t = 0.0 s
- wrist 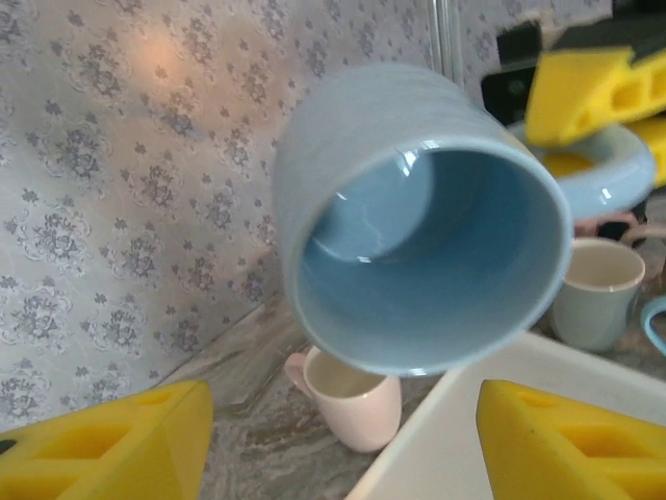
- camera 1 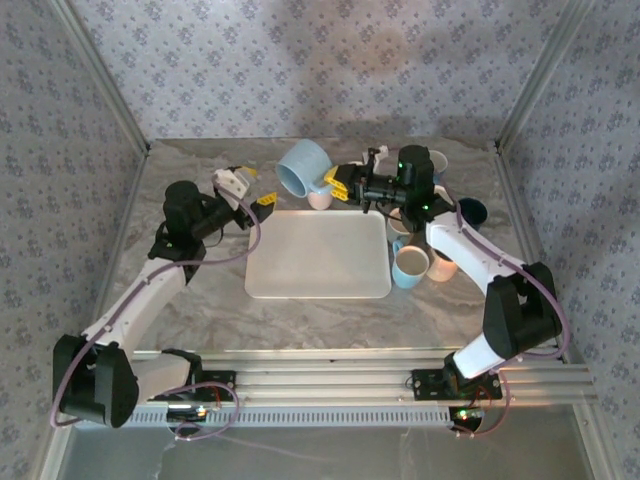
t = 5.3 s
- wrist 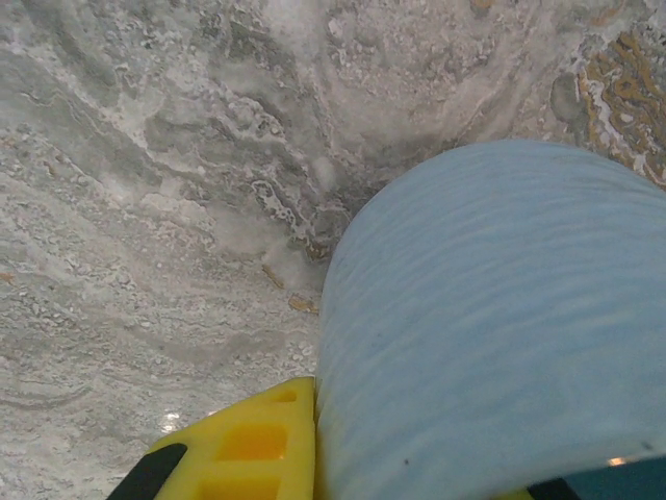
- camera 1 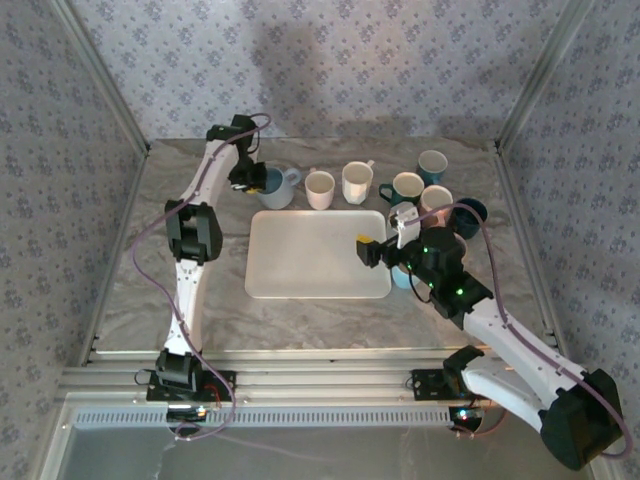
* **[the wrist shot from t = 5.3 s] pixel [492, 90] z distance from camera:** 129 millimeters.
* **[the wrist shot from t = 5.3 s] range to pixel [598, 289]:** 57 millimeters.
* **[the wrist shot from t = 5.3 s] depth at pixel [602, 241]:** 63 millimeters.
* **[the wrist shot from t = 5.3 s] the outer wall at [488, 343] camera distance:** 57 millimeters.
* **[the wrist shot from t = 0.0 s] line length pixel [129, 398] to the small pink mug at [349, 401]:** 265 millimeters.
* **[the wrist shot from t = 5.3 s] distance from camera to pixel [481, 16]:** 123 millimeters.
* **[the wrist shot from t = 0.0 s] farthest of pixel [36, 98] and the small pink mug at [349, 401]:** Pixel [36, 98].
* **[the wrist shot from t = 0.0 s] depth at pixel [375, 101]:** 131 millimeters.
